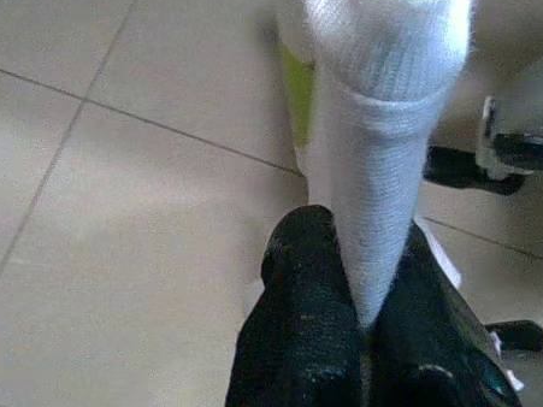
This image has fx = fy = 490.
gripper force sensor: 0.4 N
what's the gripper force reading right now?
0.4 N

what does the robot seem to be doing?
it seems to be holding or picking up a white knit item, maybe a sock.

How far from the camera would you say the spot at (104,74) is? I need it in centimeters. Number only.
92.7

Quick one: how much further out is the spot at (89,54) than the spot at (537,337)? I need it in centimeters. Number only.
41.2

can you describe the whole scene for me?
two dark gripper fingers reach in from the bottom, with a white ribbed knit item between them. below is a pale tiled floor with thin dark grout lines. there's a yellow-green patch beside the fabric and some black and pale parts on the right.

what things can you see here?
dark gripper fingers, white ribbed fabric, tiled floor

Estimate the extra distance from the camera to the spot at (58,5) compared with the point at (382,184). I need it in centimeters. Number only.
90.7

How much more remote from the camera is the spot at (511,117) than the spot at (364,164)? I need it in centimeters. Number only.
46.2

